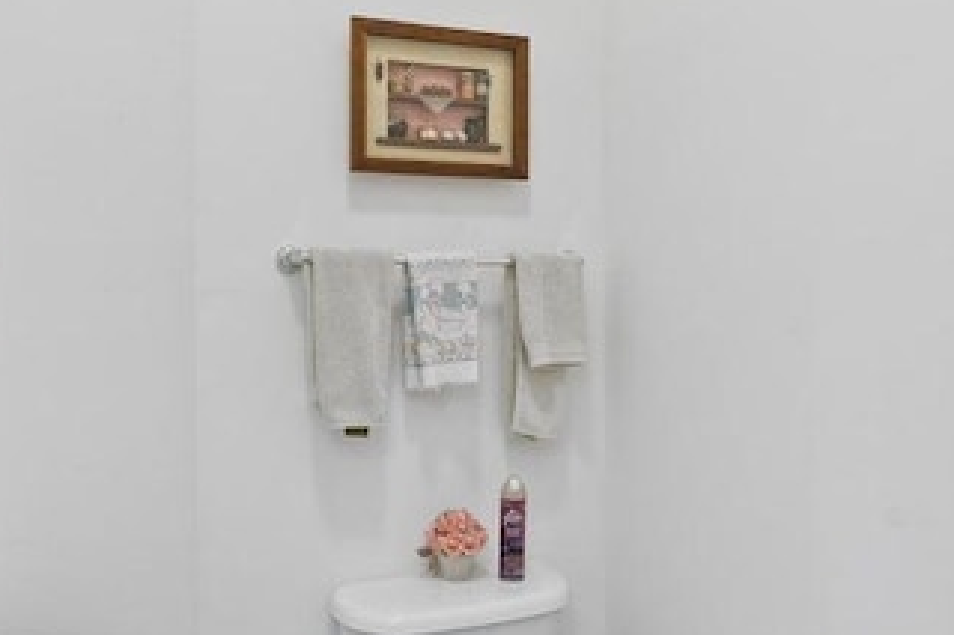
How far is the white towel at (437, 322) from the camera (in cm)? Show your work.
Endpoints: (434, 253), (439, 389)
Actual size ≈ 25.8 cm
Apparent size = √((439 - 434)² + (389 - 253)²) = 136 px
Focal length ≈ 850 px
Depth = focal length · actual size / apparent size = 850 · 25.8 / 136 = 161.2 cm
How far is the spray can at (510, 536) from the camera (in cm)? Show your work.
Endpoints: (513, 477), (511, 581)
Actual size ≈ 20.1 cm
Apparent size = √((513 - 511)² + (581 - 477)²) = 104 px
Depth = focal length · actual size / apparent size = 850 · 20.1 / 104 = 164.3 cm
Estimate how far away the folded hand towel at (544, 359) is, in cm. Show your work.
Endpoints: (549, 253), (550, 440)
Actual size ≈ 37.7 cm
Apparent size = √((550 - 549)² + (440 - 253)²) = 187 px
Depth = focal length · actual size / apparent size = 850 · 37.7 / 187 = 171.4 cm
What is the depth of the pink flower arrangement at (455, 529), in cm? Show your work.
Endpoints: (424, 538), (489, 538)
Actual size ≈ 12.4 cm
Apparent size = 489 - 424 = 65 px
Depth = focal length · actual size / apparent size = 850 · 12.4 / 65 = 162.2 cm
